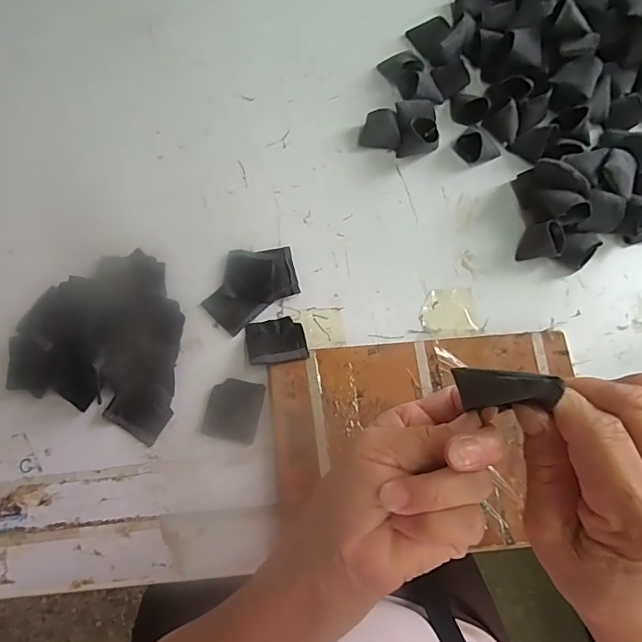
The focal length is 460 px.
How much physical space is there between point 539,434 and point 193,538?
0.985 feet

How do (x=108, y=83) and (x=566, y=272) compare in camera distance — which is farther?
(x=108, y=83)

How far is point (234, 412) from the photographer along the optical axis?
40.8 centimetres

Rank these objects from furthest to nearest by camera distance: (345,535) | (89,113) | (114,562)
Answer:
(89,113) → (114,562) → (345,535)

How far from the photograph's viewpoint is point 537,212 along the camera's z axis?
49.0 cm

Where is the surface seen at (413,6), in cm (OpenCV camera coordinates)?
(10.8, -37.7, 58.3)

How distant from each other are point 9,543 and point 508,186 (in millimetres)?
590

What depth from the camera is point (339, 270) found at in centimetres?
46.7

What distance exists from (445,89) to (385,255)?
0.215 metres

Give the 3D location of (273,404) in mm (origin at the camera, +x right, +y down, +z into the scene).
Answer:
(-44, 77, 410)

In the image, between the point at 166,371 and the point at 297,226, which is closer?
the point at 166,371

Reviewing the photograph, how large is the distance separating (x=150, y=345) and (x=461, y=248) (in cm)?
32.2

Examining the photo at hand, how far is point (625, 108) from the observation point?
1.760 ft

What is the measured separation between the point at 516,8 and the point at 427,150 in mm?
190

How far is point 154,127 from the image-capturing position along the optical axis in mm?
507

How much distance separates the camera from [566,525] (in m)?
0.195

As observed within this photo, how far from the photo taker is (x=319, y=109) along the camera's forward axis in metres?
0.529

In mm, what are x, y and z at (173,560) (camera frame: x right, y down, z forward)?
(-125, 204, 370)

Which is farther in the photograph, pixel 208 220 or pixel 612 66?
pixel 612 66

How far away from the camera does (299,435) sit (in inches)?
15.75

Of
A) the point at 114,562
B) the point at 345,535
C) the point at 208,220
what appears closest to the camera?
the point at 345,535

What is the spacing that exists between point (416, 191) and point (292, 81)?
0.195 m

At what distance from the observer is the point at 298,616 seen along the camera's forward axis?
21.8cm
